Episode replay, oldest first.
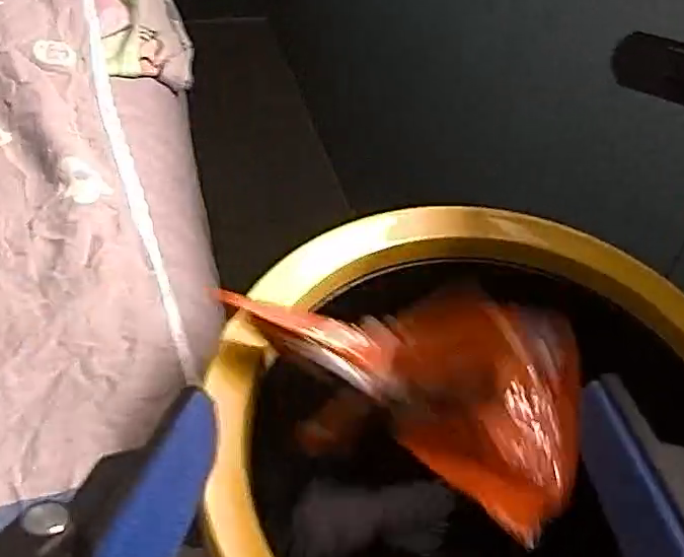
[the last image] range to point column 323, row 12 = 118.9 centimetres.
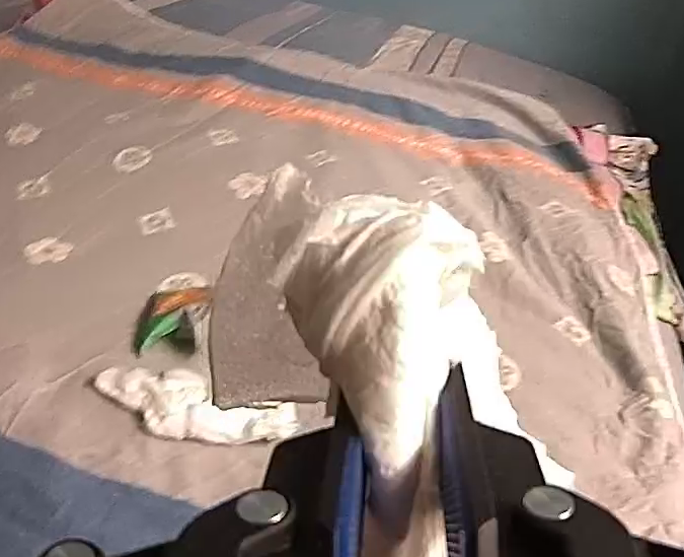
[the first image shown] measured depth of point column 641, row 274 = 32.0 centimetres.
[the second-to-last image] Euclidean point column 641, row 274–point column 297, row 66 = 124.8 centimetres.
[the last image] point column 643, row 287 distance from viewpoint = 67.1 centimetres.
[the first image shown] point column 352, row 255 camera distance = 30.3 centimetres.
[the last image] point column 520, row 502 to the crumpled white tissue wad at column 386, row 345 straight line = 3.9 centimetres.
